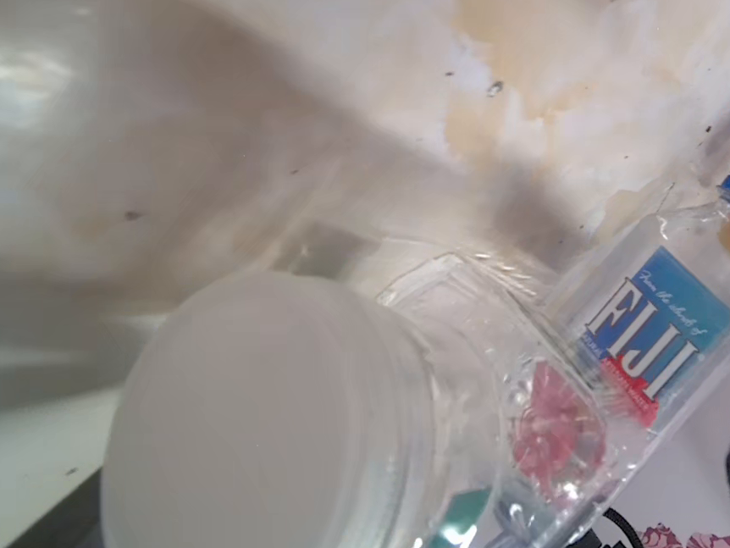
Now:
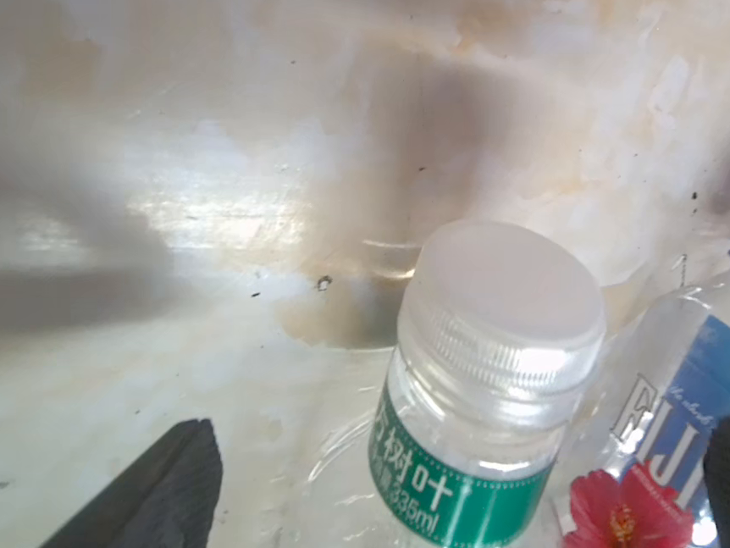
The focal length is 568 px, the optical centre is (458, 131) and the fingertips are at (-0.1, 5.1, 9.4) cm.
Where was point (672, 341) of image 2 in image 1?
[633, 261]
